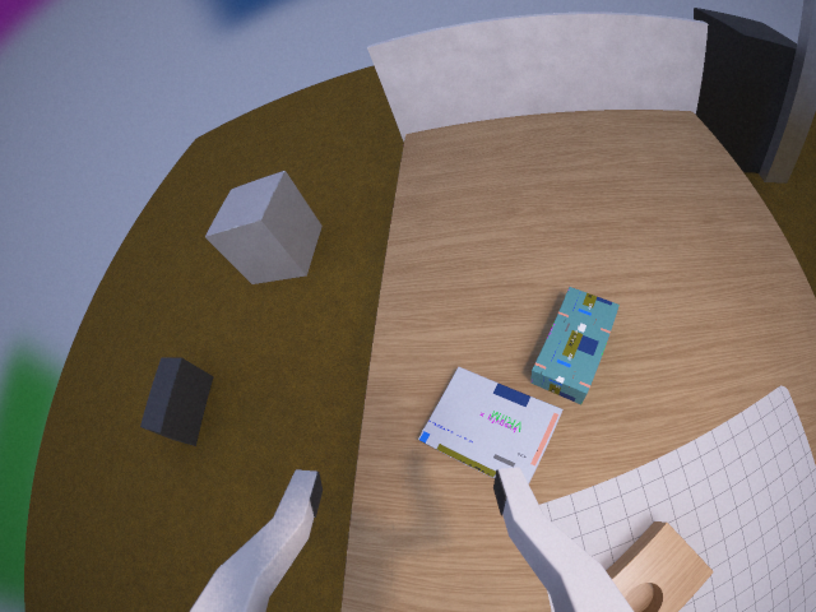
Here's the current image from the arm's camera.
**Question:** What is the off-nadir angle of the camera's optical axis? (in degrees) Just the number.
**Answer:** 36

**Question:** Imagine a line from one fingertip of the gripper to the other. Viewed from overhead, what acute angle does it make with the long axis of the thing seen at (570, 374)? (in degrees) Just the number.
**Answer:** 56

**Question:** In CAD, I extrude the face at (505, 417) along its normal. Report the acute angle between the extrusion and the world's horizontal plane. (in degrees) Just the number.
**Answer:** 90

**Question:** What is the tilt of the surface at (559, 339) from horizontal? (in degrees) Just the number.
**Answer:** 0

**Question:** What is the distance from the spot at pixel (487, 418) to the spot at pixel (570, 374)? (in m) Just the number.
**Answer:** 0.102

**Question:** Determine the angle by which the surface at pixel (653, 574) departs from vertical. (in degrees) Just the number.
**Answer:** 90

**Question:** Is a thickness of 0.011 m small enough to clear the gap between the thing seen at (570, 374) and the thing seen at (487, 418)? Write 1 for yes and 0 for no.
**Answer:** 1

